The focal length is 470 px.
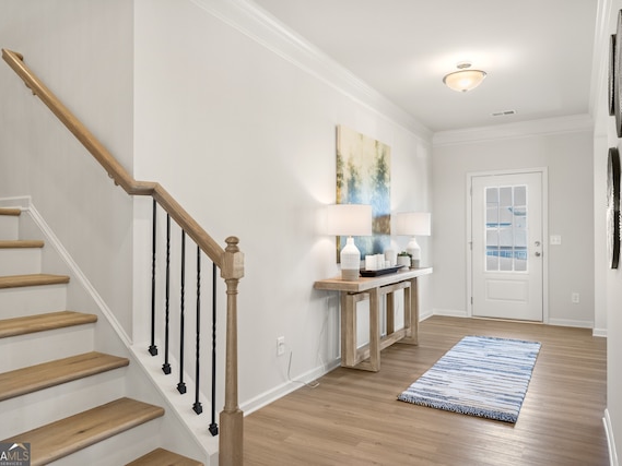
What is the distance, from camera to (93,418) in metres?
2.06

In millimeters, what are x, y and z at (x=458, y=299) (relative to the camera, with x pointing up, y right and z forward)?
(-960, 2126, 6741)

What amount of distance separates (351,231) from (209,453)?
7.13 ft

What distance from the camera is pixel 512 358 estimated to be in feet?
14.3

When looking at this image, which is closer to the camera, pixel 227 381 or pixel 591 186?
pixel 227 381

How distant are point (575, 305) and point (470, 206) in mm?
1835

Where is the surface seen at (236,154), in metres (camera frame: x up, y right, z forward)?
(0.51, -0.48, 3.00)

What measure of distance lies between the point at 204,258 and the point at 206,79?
1.07 meters

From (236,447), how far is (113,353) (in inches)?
32.2

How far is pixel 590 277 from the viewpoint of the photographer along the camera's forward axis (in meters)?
5.89

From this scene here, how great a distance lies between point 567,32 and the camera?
3526mm

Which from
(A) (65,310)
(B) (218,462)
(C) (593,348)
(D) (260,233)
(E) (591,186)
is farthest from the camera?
(E) (591,186)

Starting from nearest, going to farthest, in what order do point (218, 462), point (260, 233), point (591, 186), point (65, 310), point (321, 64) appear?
point (218, 462) → point (65, 310) → point (260, 233) → point (321, 64) → point (591, 186)

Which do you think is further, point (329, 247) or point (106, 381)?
point (329, 247)

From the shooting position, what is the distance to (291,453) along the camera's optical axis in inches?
98.0

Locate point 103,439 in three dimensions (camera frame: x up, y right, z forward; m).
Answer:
(-0.85, -0.86, 1.93)

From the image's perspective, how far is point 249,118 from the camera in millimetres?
3130

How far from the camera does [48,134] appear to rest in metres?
2.73

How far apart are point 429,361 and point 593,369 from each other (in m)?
1.37

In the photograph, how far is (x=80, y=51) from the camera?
8.54ft

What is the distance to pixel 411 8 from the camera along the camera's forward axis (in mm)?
3134

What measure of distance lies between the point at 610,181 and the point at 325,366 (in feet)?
8.51
